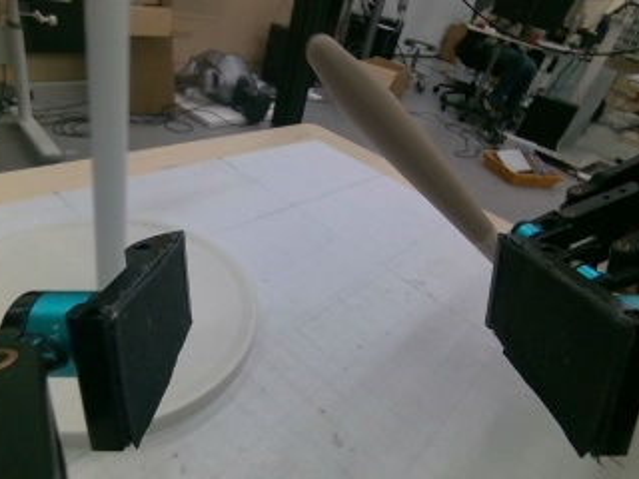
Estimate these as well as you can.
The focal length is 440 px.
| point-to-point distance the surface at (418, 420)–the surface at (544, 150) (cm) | 347 |
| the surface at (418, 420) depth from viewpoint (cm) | 29 |
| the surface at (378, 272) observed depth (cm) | 42 |
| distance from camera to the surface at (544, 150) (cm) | 328 |
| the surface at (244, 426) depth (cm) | 26 |
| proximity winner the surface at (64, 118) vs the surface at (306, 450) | surface at (306, 450) |
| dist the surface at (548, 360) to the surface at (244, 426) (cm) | 21 |
